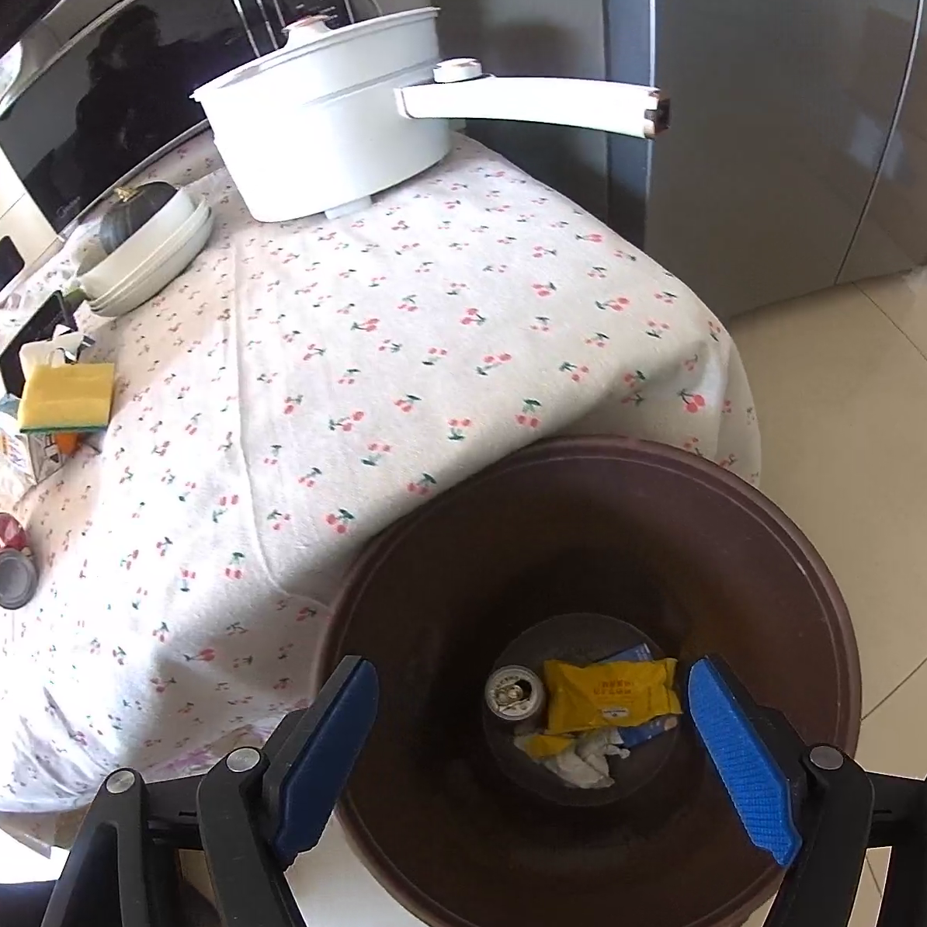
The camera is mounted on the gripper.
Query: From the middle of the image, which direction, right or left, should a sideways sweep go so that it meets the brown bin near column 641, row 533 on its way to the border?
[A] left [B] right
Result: B
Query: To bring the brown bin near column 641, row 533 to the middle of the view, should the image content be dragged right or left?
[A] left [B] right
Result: A
